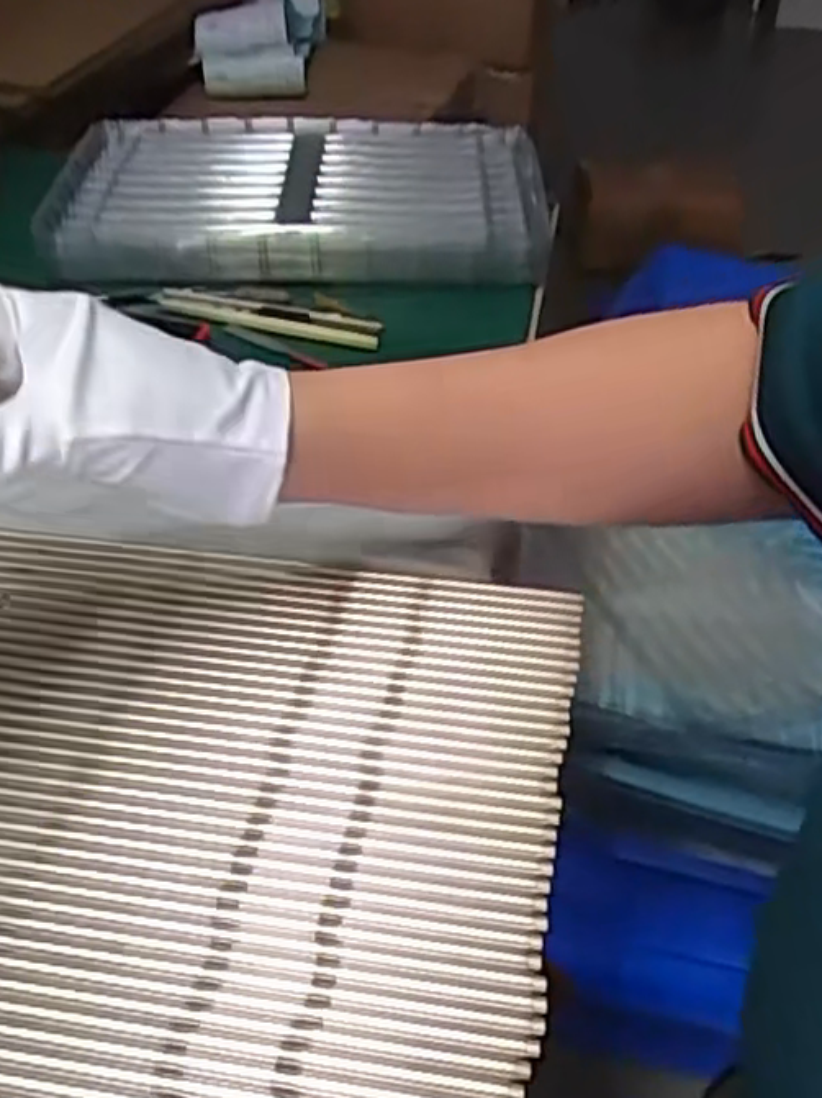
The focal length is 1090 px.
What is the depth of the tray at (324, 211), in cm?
68.2
